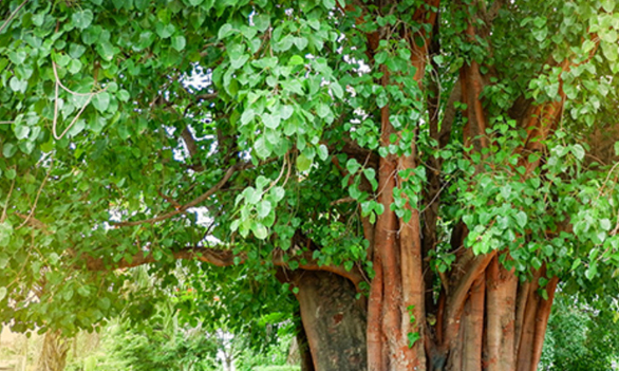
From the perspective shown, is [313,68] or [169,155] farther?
[169,155]

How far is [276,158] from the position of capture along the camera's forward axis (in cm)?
582

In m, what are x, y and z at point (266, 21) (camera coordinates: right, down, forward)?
(-0.22, -0.84, 3.31)

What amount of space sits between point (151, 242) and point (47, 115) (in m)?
2.95

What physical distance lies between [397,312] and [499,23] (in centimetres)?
318

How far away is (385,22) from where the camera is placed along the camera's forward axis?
500 cm

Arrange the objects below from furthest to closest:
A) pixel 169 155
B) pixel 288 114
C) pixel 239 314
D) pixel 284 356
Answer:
1. pixel 284 356
2. pixel 239 314
3. pixel 169 155
4. pixel 288 114

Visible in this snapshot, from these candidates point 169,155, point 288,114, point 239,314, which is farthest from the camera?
point 239,314

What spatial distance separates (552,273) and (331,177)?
7.53 feet

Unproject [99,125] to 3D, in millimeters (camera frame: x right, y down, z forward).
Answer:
(-1047, -301, 3246)

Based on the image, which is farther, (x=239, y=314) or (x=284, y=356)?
(x=284, y=356)

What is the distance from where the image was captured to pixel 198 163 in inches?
272

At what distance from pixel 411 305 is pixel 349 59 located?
229 centimetres

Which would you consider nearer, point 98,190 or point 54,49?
point 54,49

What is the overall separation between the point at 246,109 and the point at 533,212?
3.12 meters

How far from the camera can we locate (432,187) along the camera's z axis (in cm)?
647

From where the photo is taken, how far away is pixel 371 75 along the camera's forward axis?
200 inches

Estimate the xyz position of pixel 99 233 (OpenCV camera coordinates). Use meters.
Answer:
(-1.95, 0.44, 6.03)

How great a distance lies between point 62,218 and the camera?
19.2 feet

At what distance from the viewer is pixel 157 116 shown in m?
5.15

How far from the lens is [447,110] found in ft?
22.5

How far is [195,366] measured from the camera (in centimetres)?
2210

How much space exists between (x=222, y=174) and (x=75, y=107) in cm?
298
